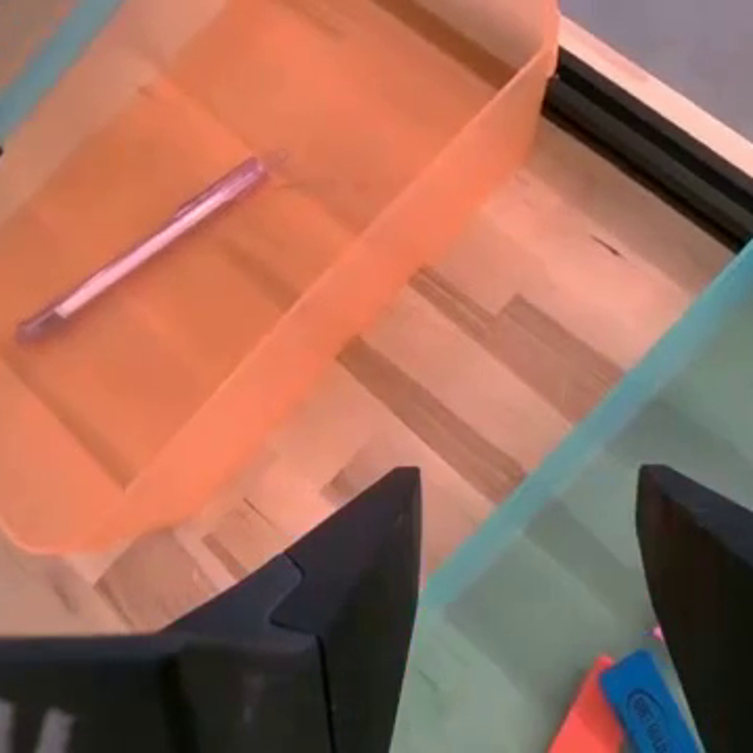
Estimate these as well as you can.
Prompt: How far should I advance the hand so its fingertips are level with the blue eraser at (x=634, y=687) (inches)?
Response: 3.3 in.

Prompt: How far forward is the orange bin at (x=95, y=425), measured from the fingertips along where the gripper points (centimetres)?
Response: 16.8 cm.

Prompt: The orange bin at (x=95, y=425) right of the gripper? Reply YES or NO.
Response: NO.

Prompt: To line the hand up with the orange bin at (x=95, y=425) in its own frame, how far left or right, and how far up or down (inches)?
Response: Left: 6.9 in / down: 2.6 in.

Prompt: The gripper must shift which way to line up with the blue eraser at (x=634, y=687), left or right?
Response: Right.

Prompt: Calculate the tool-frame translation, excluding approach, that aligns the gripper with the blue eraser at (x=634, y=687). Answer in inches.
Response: Right: 1.7 in / down: 4.9 in.

